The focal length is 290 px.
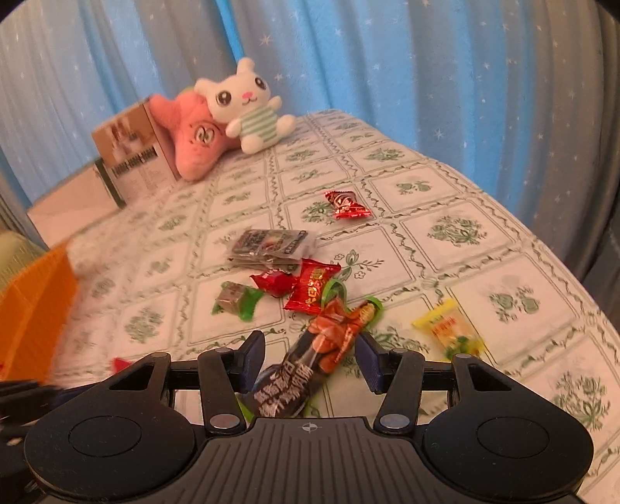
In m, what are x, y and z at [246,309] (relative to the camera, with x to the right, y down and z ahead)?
(-0.049, 0.032, 0.223)

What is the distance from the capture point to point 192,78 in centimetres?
58.9

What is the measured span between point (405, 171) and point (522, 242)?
169 millimetres

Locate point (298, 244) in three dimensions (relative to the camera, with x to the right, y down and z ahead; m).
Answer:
(-0.009, -0.020, 0.241)

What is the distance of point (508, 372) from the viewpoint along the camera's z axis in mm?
135

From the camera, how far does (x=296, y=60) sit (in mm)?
553

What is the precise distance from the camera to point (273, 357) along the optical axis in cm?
19.0

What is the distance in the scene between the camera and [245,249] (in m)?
0.253

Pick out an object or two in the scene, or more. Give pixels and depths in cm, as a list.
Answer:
- pink star plush (194, 138): 47.2 cm
- lone red candy (345, 204): 27.6 cm
- white bunny plush (248, 103): 43.8 cm
- green-wrapped candy (235, 301): 21.9 cm
- long dark sausage packet (310, 361): 15.7 cm
- cardboard box (132, 149): 45.6 cm

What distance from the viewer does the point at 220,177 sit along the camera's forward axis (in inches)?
17.65

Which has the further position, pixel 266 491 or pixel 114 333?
pixel 114 333

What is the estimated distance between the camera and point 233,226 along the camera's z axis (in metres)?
0.326

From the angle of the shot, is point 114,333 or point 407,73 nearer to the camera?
point 114,333

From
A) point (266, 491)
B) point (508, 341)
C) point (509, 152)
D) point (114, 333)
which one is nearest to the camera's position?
point (266, 491)

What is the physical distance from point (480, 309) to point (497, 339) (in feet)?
0.088

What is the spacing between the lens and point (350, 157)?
1.236ft

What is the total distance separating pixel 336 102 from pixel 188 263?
59.8 cm

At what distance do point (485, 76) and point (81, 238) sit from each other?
1.077 m
